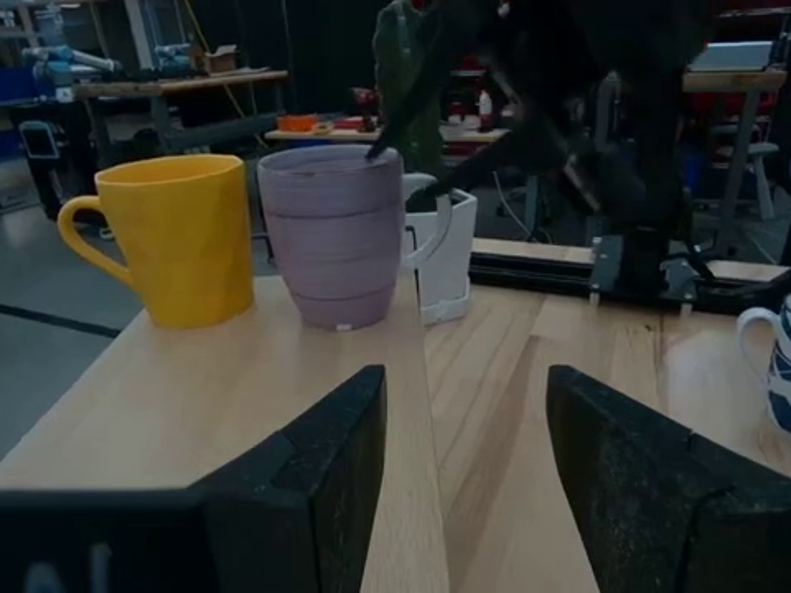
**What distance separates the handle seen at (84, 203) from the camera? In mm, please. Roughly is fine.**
322

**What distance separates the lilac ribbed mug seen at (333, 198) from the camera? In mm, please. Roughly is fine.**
288

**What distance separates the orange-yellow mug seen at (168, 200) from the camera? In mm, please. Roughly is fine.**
302

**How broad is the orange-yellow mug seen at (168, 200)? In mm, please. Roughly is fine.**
109

